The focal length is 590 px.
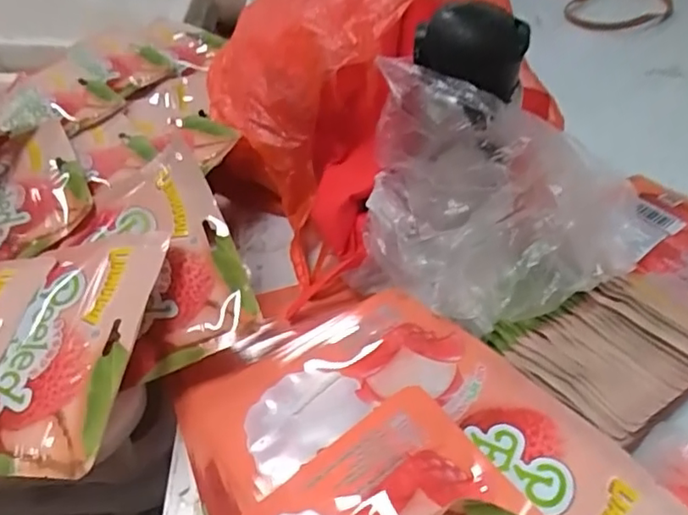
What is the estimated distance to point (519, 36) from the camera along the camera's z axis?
347 millimetres

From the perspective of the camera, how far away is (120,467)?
416mm

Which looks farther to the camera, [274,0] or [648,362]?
[274,0]

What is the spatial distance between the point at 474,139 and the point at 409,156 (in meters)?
0.05

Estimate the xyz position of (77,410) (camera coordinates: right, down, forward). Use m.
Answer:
(-0.141, 0.081, 0.314)

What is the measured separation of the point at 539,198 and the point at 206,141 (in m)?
0.26

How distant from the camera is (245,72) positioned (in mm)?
487

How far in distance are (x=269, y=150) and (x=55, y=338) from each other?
20.8 centimetres

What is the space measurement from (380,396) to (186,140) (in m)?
0.27

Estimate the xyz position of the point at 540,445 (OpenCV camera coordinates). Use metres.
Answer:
(0.107, 0.102, 0.321)

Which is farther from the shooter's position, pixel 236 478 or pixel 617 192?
pixel 617 192

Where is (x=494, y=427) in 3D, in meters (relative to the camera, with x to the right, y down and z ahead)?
(0.085, 0.096, 0.333)

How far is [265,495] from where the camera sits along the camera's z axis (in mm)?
322

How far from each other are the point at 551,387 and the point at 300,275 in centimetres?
19.9

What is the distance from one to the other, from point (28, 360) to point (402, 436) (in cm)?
21.7

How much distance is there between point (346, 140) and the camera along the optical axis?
462 mm

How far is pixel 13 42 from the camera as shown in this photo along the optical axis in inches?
25.69

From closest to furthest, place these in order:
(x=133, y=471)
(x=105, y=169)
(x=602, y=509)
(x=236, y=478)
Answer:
(x=602, y=509)
(x=236, y=478)
(x=133, y=471)
(x=105, y=169)

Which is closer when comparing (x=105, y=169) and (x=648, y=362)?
(x=648, y=362)

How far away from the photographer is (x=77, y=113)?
539 mm

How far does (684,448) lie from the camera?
1.155ft

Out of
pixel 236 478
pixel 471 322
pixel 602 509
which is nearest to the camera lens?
pixel 602 509

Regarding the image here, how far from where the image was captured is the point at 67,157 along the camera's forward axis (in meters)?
0.49
